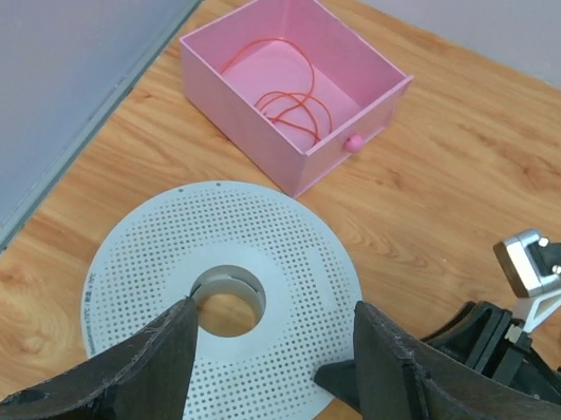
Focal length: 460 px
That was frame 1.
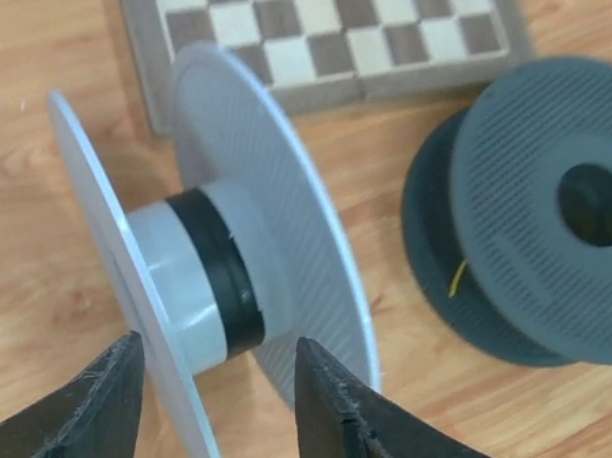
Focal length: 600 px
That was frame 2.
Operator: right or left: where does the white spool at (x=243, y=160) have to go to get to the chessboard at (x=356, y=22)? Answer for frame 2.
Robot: Right.
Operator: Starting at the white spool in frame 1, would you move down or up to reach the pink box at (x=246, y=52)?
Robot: Up.
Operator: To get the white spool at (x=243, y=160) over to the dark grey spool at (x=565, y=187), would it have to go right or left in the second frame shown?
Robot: Right.
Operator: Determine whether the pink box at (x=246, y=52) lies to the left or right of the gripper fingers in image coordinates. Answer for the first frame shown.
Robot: Left.
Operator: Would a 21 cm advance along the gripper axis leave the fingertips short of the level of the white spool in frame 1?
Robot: Nope.
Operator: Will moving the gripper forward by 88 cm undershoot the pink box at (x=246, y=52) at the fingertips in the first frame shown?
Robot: Nope.
